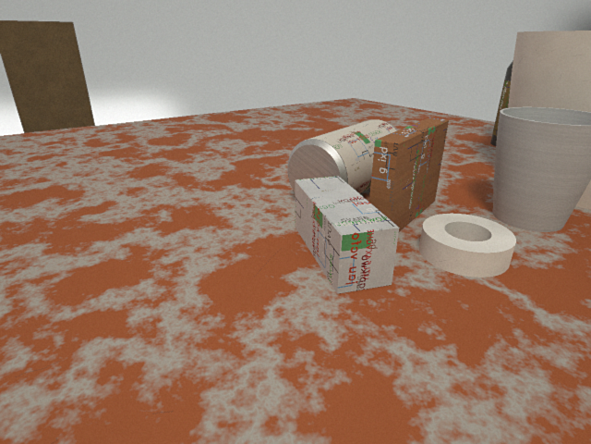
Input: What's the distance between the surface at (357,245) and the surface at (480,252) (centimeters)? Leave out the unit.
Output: 8.7
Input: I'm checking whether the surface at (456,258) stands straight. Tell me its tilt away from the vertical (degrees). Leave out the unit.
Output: 0
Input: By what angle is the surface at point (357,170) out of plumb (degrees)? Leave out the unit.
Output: 12
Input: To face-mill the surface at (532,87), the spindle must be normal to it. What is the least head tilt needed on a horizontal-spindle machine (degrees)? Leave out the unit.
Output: 7
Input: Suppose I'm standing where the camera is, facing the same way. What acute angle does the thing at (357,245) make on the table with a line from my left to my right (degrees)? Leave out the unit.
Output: 74
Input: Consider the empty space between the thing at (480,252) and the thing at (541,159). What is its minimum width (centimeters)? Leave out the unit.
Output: 4.2
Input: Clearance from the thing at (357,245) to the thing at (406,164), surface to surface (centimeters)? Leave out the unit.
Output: 1.3
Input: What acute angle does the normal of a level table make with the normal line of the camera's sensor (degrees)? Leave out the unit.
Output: 65
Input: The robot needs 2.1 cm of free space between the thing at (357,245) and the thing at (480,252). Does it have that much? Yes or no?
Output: Yes
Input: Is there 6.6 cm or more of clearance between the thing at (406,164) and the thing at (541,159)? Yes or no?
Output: No
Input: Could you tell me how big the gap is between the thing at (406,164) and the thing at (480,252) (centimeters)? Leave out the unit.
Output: 2.1
